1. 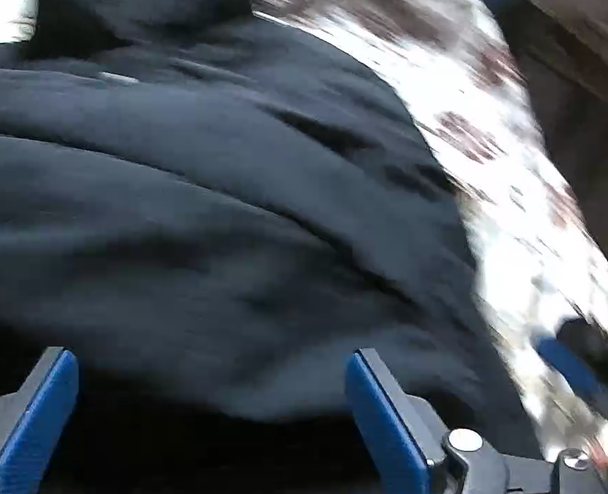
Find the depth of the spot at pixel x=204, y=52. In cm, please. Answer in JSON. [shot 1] {"answer_cm": 33.7}
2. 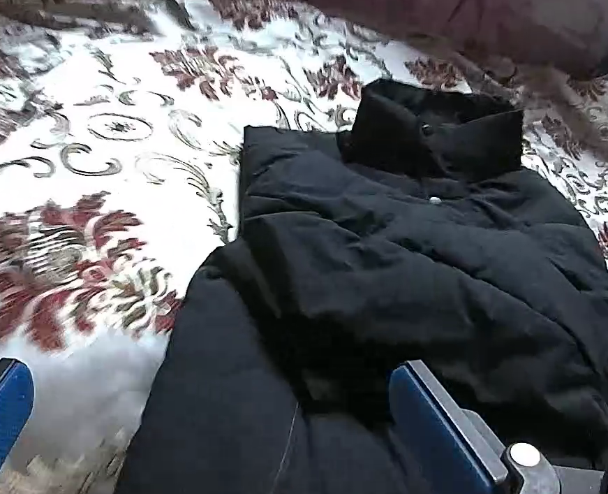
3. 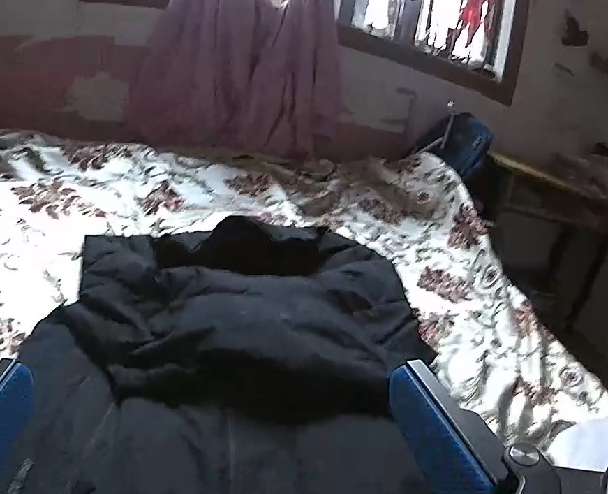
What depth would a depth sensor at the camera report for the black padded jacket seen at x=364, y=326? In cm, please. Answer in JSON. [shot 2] {"answer_cm": 33.2}
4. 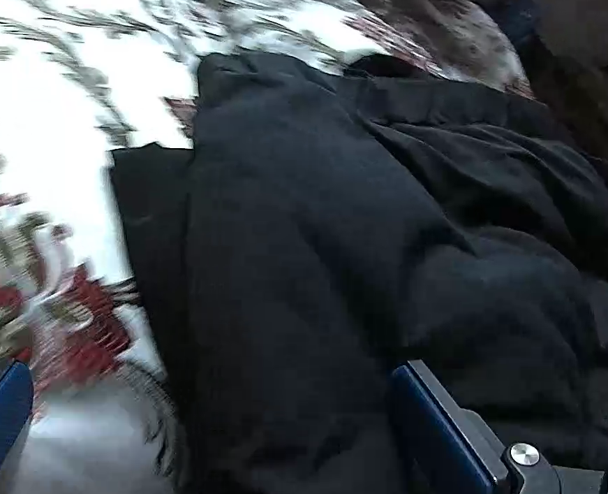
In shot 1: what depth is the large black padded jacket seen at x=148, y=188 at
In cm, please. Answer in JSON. {"answer_cm": 16.5}
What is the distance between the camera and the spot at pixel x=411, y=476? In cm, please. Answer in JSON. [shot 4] {"answer_cm": 9.3}
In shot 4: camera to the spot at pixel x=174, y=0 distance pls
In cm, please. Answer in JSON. {"answer_cm": 32.1}
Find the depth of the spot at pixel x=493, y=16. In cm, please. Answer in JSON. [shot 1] {"answer_cm": 97.0}
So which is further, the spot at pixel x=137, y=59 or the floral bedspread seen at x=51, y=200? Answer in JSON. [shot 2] {"answer": "spot at pixel x=137, y=59"}
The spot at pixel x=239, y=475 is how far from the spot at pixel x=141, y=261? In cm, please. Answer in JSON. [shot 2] {"answer_cm": 18.6}
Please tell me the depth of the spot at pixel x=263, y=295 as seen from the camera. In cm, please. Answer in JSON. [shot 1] {"answer_cm": 16.6}
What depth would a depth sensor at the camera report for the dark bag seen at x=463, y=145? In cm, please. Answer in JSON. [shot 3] {"answer_cm": 148.6}
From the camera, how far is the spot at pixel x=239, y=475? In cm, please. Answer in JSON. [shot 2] {"answer_cm": 24.5}
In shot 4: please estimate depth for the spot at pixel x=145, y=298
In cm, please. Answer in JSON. {"answer_cm": 12.0}
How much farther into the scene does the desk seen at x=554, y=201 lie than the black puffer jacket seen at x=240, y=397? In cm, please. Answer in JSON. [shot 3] {"answer_cm": 117.5}
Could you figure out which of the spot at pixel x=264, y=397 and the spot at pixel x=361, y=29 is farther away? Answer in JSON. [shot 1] {"answer": "spot at pixel x=361, y=29"}
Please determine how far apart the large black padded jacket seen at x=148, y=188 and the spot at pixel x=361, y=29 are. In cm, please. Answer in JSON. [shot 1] {"answer_cm": 82.5}
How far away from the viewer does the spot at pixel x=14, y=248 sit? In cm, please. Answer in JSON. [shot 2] {"answer_cm": 28.7}
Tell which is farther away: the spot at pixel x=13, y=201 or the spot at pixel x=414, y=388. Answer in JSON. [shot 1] {"answer": "spot at pixel x=414, y=388"}
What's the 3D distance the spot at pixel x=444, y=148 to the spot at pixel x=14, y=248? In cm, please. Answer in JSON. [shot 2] {"answer_cm": 50.0}
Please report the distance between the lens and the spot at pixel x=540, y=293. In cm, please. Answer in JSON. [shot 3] {"answer_cm": 211.3}
